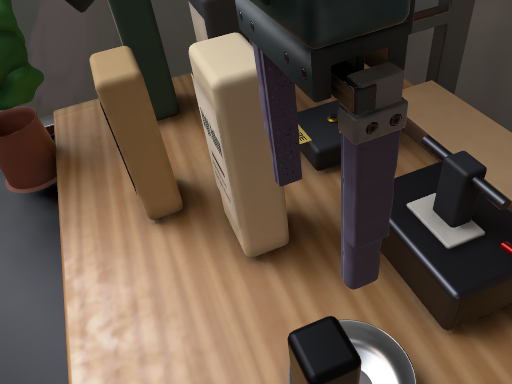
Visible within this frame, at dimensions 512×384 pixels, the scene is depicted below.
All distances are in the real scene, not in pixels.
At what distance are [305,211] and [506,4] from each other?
1540 mm

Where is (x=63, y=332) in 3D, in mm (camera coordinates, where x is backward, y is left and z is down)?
(-722, 318, 232)

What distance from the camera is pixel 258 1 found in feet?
0.57

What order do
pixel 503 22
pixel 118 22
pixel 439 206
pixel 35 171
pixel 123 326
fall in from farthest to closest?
pixel 503 22 > pixel 35 171 > pixel 118 22 > pixel 123 326 > pixel 439 206

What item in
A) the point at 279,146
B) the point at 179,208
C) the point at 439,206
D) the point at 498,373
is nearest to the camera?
the point at 279,146

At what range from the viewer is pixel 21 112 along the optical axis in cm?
101.2

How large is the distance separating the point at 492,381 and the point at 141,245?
0.57 meters

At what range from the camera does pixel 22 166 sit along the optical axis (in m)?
0.97

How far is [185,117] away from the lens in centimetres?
107.1

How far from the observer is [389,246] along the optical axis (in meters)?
0.66

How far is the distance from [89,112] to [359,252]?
3.544ft

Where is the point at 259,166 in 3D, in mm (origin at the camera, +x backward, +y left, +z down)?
(-602, -5, -35)

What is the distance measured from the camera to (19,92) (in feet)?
2.82

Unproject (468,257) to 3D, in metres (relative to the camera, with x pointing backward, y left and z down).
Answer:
(-0.580, -0.282, 0.087)

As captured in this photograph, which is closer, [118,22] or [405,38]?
[405,38]

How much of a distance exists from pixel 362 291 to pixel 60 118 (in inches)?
35.01

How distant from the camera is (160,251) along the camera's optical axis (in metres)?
0.76

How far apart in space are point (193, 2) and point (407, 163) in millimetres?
523

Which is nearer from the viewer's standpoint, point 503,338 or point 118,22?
point 503,338

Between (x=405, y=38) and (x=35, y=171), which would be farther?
(x=35, y=171)

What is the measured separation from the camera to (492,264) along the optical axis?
1.863 feet

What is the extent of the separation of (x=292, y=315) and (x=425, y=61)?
2082 mm

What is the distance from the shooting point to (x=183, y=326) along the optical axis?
64.8cm
